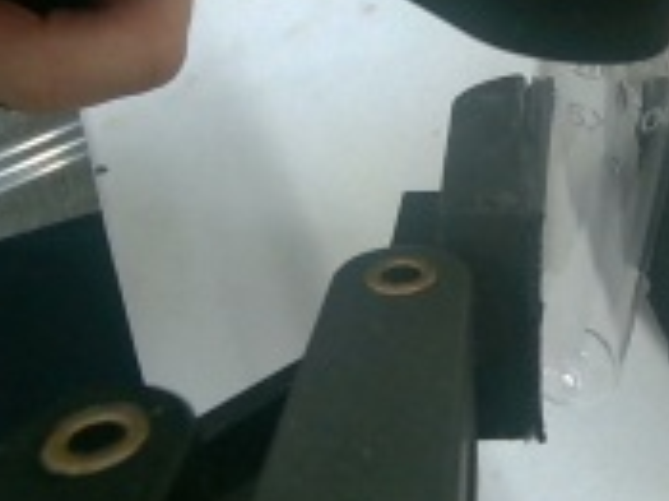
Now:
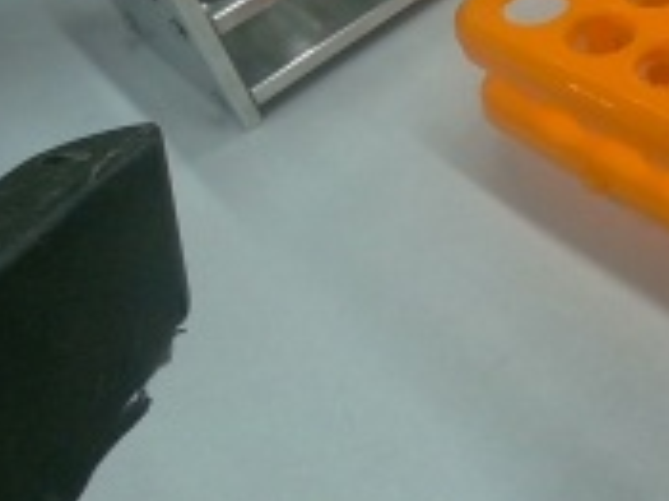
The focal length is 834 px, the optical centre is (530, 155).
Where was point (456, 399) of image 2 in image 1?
out of view
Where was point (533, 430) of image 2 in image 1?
out of view
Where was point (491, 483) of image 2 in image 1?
out of view
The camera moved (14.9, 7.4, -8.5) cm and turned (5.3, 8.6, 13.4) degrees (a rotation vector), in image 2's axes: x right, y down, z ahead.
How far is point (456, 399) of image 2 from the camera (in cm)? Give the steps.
Match in image 1: out of view, so can't triangulate
Depth by eye ≈ 19.7 cm
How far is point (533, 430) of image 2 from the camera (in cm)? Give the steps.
Match in image 1: out of view, so can't triangulate
Depth by eye ≈ 18.9 cm
